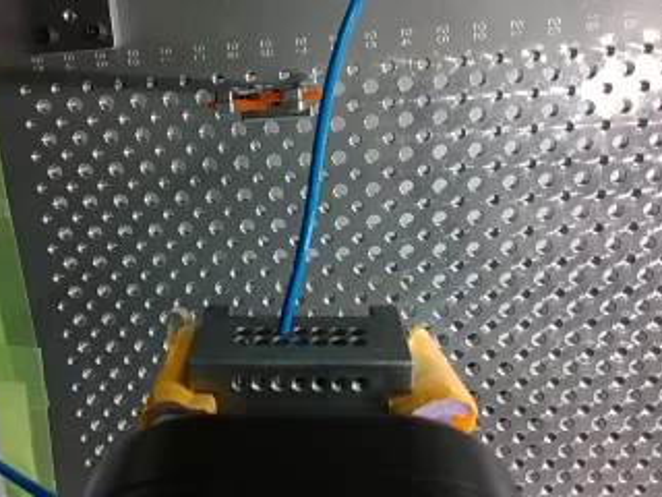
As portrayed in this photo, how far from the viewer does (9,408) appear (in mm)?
432

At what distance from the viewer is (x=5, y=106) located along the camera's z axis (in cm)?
37.7

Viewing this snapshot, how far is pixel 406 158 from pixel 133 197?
17.2 cm

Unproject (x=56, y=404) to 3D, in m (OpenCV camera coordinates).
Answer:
(-0.194, 0.111, 0.429)

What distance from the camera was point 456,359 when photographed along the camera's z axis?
16.14 inches

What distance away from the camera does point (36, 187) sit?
0.390 m

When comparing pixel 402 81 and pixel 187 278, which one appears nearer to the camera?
pixel 402 81

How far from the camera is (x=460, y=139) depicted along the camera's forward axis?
0.373 metres

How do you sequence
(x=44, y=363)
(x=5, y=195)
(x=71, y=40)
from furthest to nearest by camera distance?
1. (x=44, y=363)
2. (x=5, y=195)
3. (x=71, y=40)

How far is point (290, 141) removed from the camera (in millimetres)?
378

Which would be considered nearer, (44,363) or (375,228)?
(375,228)

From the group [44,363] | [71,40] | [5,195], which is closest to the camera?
[71,40]

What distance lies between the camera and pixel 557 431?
41.9cm

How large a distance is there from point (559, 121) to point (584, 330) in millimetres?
131

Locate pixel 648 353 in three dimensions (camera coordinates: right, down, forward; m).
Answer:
(0.198, 0.066, 0.404)

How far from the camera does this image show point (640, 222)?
1.253 ft

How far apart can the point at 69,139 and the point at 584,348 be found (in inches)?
13.70

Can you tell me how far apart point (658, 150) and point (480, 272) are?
0.119 metres

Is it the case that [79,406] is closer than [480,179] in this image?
No

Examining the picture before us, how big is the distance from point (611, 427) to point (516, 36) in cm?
25.4

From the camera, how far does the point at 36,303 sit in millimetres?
410

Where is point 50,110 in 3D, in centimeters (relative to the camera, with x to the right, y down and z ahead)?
(-17.2, -8.5, 37.7)

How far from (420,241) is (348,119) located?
0.285 ft
